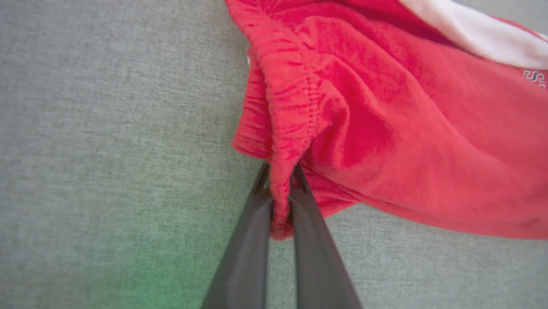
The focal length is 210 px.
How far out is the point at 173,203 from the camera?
92mm

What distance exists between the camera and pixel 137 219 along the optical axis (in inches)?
3.50

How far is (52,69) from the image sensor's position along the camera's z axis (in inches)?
3.39

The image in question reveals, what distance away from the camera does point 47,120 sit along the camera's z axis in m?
0.08

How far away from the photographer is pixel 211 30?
0.10 metres

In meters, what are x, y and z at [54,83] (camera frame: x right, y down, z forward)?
(-0.094, -0.028, 0.086)

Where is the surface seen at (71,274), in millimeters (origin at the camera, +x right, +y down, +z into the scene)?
(-84, 53, 82)

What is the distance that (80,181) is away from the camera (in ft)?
0.28

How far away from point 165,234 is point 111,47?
8.7cm

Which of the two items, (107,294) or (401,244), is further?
(401,244)

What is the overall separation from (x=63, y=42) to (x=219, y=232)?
11.0 centimetres

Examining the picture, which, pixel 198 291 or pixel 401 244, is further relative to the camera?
pixel 401 244

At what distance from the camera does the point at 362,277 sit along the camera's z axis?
4.10 inches

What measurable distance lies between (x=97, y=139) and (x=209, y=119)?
48 mm

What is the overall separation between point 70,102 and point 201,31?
6.5 cm

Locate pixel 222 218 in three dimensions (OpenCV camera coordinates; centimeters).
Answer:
(-2.3, 3.2, 9.4)

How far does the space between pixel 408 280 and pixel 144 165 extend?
145 millimetres

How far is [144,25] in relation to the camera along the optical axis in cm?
9.5

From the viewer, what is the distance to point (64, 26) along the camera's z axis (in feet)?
0.29

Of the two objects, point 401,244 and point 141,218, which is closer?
point 141,218

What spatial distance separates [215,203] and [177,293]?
0.04 metres
